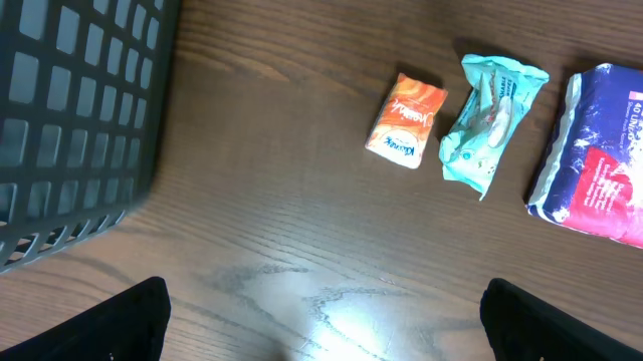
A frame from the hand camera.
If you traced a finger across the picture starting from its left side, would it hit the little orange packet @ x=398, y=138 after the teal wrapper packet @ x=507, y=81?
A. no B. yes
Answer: A.
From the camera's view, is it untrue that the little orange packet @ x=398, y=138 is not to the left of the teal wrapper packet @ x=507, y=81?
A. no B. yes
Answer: B.
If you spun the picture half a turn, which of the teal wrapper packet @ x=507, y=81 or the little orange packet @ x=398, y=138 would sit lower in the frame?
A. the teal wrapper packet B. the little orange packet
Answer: A.
